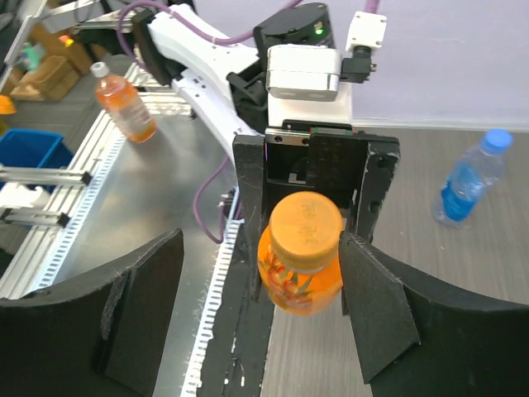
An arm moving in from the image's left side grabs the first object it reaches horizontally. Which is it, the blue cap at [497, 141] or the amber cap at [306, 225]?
The amber cap
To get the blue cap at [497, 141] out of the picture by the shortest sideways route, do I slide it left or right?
Right
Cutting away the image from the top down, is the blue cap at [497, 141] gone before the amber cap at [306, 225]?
Yes
